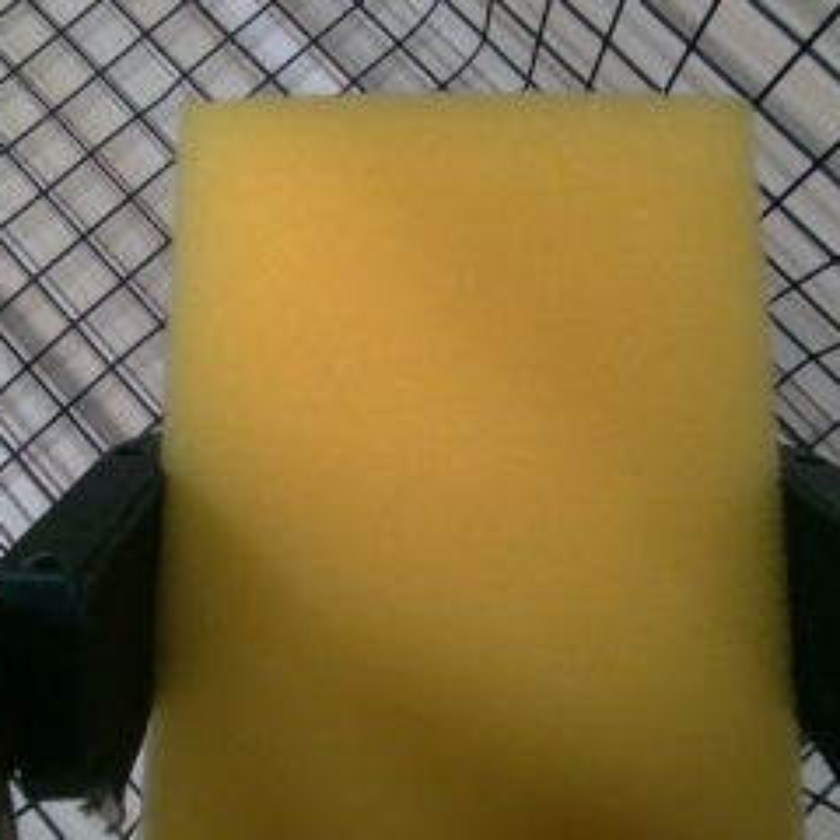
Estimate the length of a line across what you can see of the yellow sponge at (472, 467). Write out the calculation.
Physical size ≈ 6.4 cm
Opposite edges: (166, 467), (775, 467)
Size in pixels = 775 - 166 = 609 px
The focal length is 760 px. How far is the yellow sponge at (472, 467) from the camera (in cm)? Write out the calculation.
Depth = focal length * physical size / size in pixels = 760 * 6.4 / 609 = 8.0 cm
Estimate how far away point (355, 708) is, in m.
0.07
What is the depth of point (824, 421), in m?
0.15
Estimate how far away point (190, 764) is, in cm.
7.6
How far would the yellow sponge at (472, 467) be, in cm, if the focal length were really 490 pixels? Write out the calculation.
Depth = focal length * physical size / size in pixels = 490 * 6.4 / 609 = 5.1 cm
